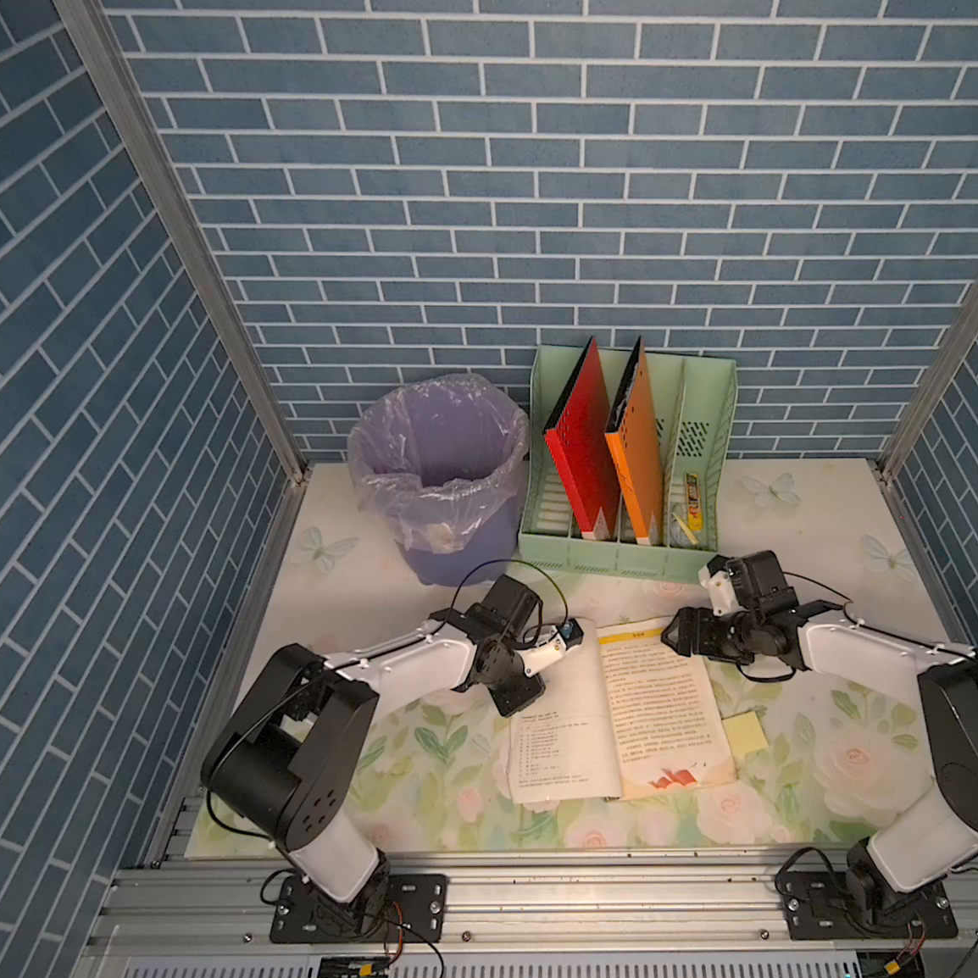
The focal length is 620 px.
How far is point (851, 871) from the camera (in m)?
0.676
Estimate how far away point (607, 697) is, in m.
0.915
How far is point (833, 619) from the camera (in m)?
0.667
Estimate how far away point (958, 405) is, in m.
1.066
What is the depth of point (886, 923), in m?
0.689
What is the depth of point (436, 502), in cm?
81.2
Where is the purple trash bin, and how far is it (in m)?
(438, 463), 1.040 m
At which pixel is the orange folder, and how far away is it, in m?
(630, 429), 0.879 m
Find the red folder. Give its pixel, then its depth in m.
(581, 438), 0.873 m
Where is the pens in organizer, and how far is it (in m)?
(694, 521), 1.128 m
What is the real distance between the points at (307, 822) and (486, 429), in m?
0.644
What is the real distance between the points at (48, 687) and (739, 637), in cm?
79.4
